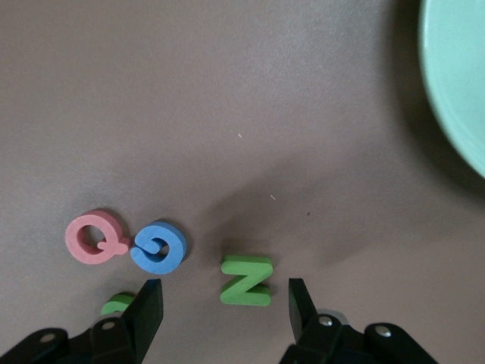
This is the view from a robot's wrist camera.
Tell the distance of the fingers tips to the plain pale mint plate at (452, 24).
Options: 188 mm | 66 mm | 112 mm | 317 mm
188 mm
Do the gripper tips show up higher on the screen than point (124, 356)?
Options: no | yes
yes
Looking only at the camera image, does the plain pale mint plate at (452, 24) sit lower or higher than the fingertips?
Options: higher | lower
higher
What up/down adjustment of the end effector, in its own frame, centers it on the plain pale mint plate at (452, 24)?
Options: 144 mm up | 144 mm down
144 mm up
